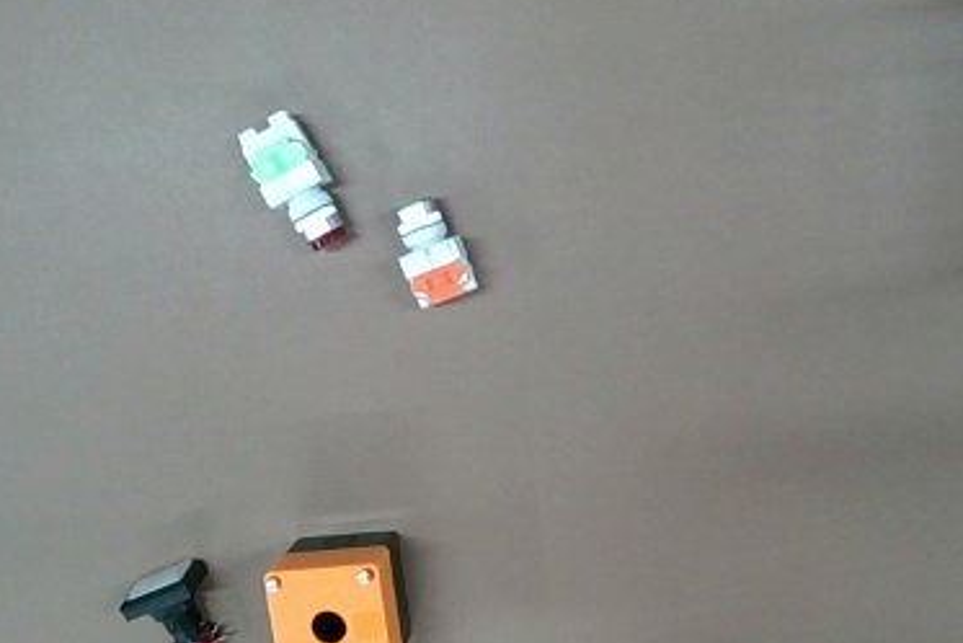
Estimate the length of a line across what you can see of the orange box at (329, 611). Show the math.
Physical size ≈ 8.3 cm
Edges: (268, 619), (404, 603)
Apparent size = sqrt((404 - 268)^2 + (619 - 603)^2) = 137 px
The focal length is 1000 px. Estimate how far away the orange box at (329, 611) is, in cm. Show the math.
Depth = focal length * physical size / apparent size = 1000 * 8.3 / 137 = 60.6 cm
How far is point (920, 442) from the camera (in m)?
0.64
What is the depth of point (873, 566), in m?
0.66
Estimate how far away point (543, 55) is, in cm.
60.9
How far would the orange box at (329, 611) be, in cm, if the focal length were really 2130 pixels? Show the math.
Depth = focal length * physical size / apparent size = 2130 * 8.3 / 137 = 129.0 cm
